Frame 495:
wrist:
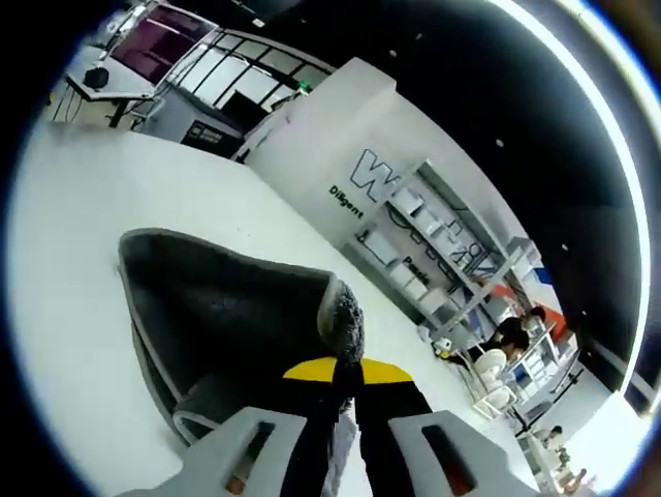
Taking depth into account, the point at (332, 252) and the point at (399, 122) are 2.38 m apart.
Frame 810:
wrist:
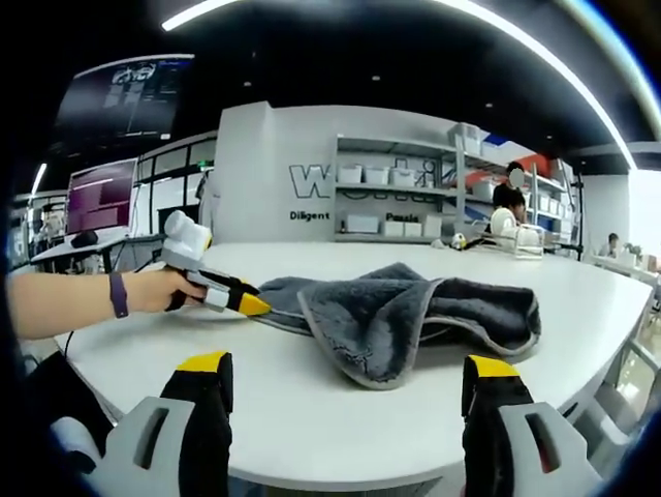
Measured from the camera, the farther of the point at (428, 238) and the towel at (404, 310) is the point at (428, 238).
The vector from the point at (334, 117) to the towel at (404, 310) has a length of 3.20 m.
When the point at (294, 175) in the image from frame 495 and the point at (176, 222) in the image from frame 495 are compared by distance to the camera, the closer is the point at (176, 222) in the image from frame 495.
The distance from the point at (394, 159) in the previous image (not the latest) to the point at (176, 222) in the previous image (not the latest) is 2.68 m.
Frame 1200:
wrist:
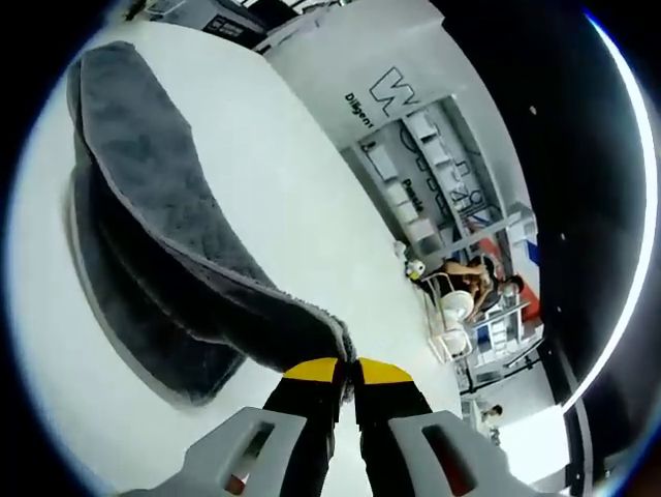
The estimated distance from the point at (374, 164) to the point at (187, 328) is 2.37 m.
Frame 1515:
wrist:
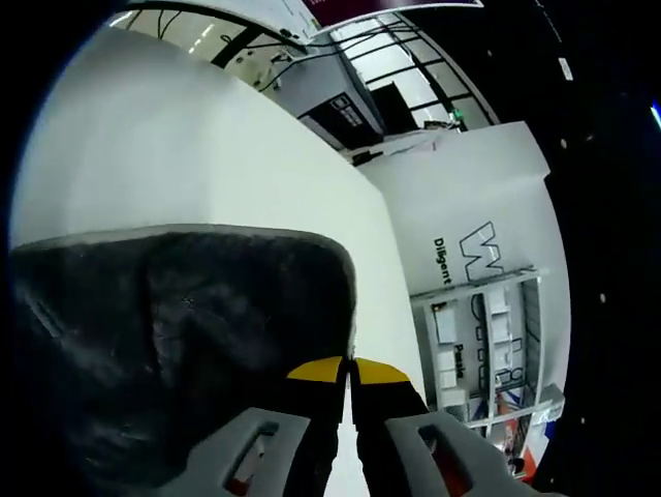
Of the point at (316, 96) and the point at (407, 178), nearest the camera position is the point at (316, 96).
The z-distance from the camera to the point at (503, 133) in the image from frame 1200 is 1.92 m.
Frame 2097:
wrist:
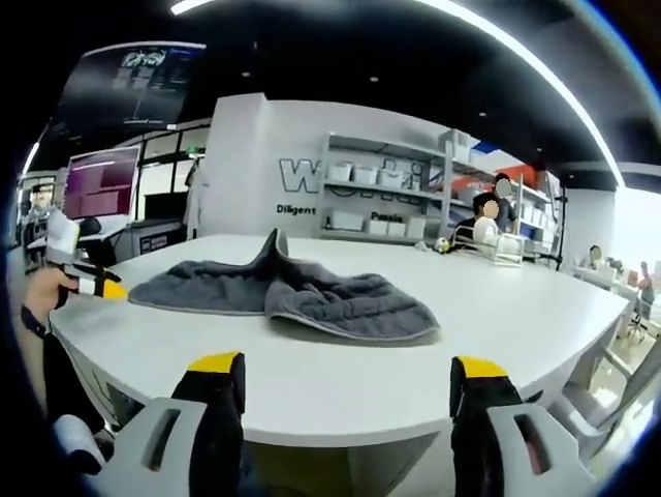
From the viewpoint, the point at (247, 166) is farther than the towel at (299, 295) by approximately 2.18 m.
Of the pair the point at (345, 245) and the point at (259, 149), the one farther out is the point at (259, 149).
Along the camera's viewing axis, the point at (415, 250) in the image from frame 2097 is 1.22 m out.
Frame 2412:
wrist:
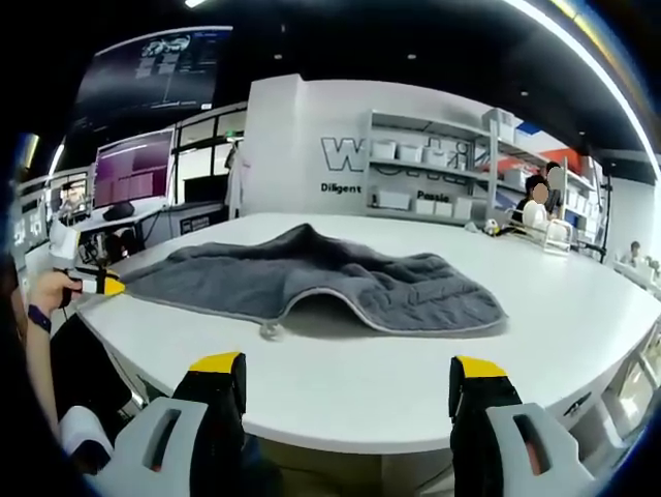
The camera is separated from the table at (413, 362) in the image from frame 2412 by 0.19 m.
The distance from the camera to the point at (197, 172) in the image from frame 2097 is 2.18 m.
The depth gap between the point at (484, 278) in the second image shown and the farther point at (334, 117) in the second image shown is 2.13 m.
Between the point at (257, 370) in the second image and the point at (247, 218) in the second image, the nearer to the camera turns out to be the point at (257, 370) in the second image.
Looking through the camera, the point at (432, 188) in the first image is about 2.52 m away.
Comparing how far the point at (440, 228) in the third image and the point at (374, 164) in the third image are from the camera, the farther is the point at (440, 228) in the third image.
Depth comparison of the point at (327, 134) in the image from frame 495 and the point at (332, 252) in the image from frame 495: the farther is the point at (327, 134) in the image from frame 495.
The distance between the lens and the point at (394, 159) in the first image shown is 2.52 m.
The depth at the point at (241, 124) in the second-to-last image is 2.35 m.
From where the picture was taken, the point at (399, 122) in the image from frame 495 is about 2.41 m away.
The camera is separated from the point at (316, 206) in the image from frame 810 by 2.86 m.
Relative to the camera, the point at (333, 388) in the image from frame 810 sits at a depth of 0.17 m.
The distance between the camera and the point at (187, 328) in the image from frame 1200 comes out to 0.15 m.
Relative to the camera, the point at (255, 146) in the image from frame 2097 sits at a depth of 2.50 m.
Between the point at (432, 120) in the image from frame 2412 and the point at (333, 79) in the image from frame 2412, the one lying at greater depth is the point at (333, 79) in the image from frame 2412.
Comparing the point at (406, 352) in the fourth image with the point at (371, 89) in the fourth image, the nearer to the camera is the point at (406, 352) in the fourth image.
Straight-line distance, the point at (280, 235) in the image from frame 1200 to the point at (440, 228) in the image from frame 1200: 2.81 m.
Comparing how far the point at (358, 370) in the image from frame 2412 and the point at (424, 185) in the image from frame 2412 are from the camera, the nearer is the point at (358, 370) in the image from frame 2412.
